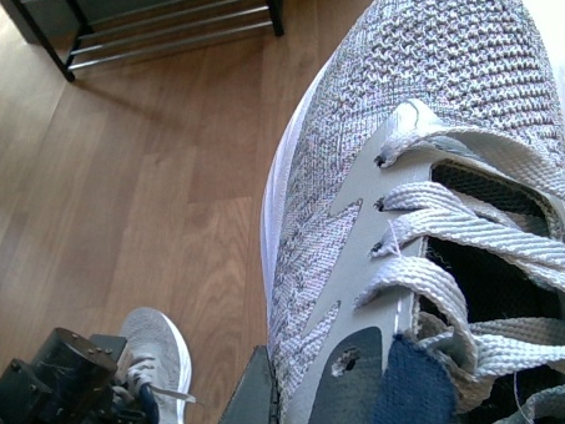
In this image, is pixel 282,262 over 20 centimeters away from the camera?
No.
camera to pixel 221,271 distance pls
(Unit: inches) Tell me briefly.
Pixel 221,271 sits 27.4 inches from the camera.
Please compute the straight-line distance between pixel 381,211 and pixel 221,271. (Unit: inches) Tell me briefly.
The segment joining pixel 381,211 and pixel 221,271 has a length of 24.2 inches.
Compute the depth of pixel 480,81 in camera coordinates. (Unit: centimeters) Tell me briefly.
Measured from the camera, pixel 480,81 is 13.7 centimeters away.
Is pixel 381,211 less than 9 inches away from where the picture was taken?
Yes.
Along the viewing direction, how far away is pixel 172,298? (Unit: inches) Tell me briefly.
The depth of pixel 172,298 is 27.1 inches.
